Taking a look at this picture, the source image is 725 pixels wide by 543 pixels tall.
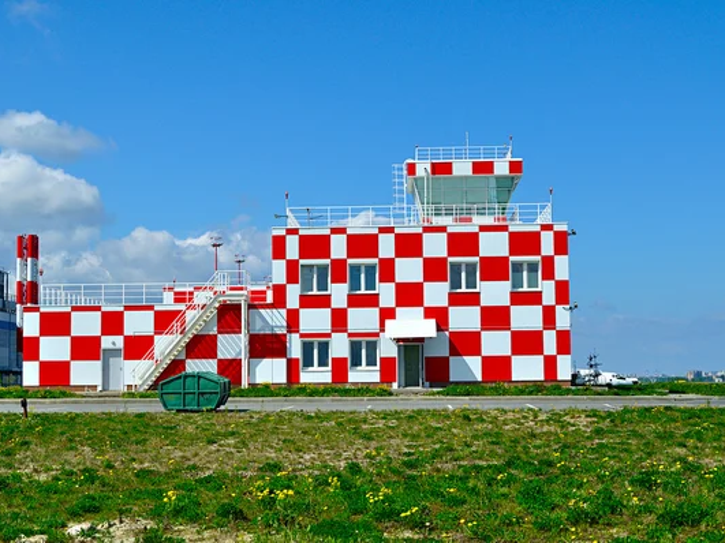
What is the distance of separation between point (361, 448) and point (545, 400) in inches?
671

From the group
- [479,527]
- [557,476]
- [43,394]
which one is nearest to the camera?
[479,527]

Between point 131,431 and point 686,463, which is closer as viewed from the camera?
point 686,463

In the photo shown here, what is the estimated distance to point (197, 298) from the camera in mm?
46863

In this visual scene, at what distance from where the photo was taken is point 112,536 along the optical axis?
12267 millimetres

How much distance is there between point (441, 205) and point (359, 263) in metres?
5.44

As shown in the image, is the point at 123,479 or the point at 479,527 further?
the point at 123,479

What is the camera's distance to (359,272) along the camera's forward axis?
45.7 metres

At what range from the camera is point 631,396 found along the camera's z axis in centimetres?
3823

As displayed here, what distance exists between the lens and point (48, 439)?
68.8 feet

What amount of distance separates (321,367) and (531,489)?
31.4 metres

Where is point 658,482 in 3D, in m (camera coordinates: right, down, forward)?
(4.71, 3.35, 15.08)

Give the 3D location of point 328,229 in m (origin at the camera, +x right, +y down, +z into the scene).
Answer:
(-1.64, -2.01, 45.55)

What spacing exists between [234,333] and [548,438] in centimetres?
2687

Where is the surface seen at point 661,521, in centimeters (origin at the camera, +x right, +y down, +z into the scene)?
(394, 330, 1251)

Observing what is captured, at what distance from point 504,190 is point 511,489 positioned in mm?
33735

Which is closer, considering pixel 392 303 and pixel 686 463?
pixel 686 463

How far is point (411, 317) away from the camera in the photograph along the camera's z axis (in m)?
45.2

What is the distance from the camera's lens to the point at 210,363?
45.9 m

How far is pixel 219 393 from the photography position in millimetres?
28461

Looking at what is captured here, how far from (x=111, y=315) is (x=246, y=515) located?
3513cm

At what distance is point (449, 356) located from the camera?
4510 centimetres

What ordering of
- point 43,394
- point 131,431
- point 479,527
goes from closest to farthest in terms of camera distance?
point 479,527 → point 131,431 → point 43,394
